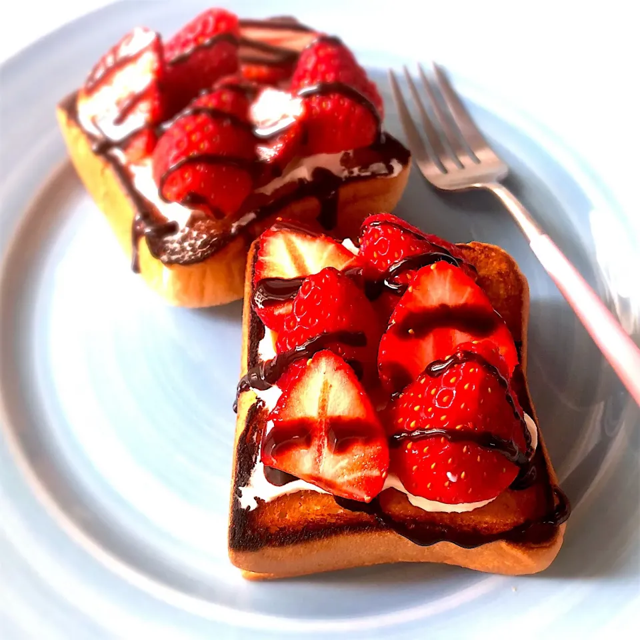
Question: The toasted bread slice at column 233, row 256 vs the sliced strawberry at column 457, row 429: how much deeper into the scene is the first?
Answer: ~0.070 metres.

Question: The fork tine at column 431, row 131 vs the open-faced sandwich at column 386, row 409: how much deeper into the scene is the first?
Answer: ~0.090 metres.

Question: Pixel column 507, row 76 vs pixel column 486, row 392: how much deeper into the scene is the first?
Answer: ~0.120 metres.

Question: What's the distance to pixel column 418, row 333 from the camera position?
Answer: ~0.213 metres.

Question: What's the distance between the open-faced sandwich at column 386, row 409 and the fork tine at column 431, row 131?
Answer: ~0.122 metres.

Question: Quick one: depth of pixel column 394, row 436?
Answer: ~0.207 metres.

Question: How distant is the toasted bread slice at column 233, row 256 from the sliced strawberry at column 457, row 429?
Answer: ~0.096 metres.

